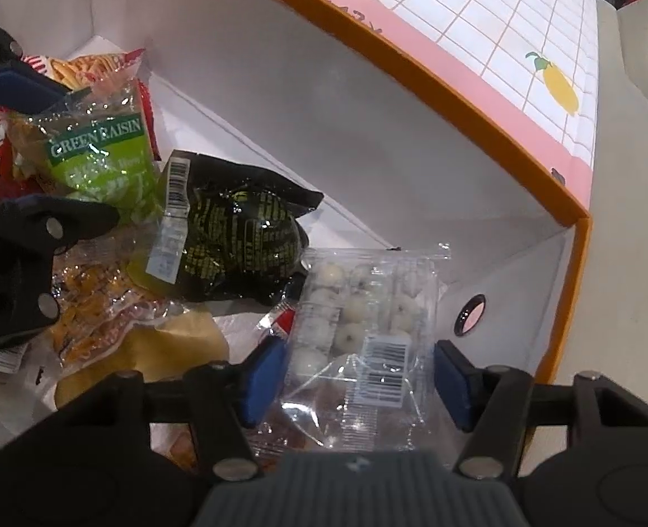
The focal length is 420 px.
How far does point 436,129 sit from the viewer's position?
0.152m

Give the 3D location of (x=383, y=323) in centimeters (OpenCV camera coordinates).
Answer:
(2.1, 2.1, 14.5)

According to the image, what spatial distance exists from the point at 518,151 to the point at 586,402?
0.327ft

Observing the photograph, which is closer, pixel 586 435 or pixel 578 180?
pixel 586 435

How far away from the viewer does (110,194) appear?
147 millimetres

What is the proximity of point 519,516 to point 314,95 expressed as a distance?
17.1 centimetres

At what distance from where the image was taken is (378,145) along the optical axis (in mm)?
176

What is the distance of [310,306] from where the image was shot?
0.154 meters

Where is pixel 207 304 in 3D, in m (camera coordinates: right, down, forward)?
(-0.056, 0.020, 0.195)

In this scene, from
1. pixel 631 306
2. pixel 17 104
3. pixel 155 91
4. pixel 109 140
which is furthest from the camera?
pixel 631 306

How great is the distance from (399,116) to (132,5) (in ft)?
0.535

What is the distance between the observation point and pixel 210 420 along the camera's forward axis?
0.072 metres

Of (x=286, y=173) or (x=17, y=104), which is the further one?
(x=286, y=173)

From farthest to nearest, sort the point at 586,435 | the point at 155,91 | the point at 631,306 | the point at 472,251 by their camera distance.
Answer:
the point at 631,306 → the point at 155,91 → the point at 472,251 → the point at 586,435

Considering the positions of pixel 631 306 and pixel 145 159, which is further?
pixel 631 306

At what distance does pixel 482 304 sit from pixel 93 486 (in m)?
0.174

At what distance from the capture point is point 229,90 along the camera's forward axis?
20.1cm

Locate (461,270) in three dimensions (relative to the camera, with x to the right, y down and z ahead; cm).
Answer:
(7.1, 0.4, 20.9)

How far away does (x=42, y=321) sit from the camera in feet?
0.297

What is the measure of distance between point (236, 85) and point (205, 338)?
0.124 metres

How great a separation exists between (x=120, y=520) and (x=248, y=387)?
54mm

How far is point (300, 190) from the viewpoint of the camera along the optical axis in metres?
0.194

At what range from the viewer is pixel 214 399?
80mm
